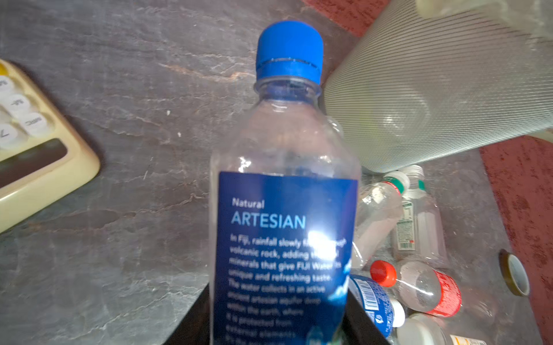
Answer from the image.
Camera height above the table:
0.236 m
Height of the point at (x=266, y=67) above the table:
0.181 m
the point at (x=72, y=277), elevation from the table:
0.000 m
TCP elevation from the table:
0.140 m
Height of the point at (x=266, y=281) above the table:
0.177 m
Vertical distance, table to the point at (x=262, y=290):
0.175 m
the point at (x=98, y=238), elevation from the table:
0.000 m
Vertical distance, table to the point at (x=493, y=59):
0.202 m
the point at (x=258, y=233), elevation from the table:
0.180 m
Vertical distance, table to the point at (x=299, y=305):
0.178 m
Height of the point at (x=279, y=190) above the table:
0.187 m
